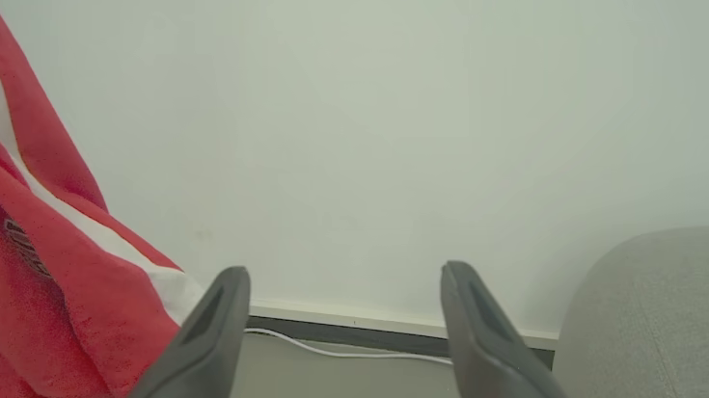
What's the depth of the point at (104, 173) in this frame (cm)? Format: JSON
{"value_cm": 81.0}
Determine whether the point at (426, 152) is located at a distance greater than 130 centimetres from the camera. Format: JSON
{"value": false}
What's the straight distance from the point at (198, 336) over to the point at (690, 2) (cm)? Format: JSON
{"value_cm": 59.4}
